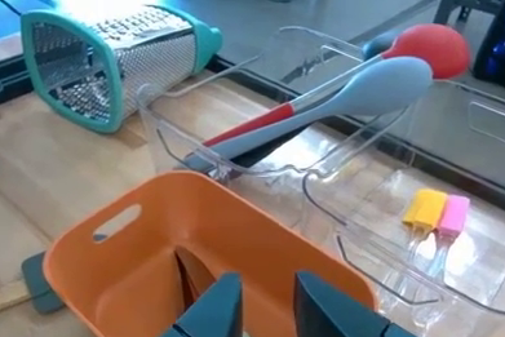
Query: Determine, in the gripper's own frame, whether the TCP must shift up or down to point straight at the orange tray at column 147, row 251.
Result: Down
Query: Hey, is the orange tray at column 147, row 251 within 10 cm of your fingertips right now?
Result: No
